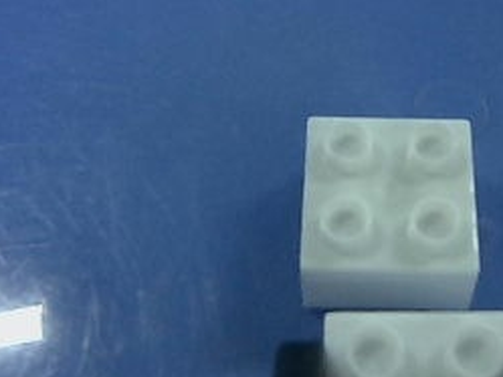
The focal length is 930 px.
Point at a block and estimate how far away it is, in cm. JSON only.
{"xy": [386, 218], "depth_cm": 17.3}
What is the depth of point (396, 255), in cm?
16.8
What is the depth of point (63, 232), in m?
0.191
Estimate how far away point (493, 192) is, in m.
0.197
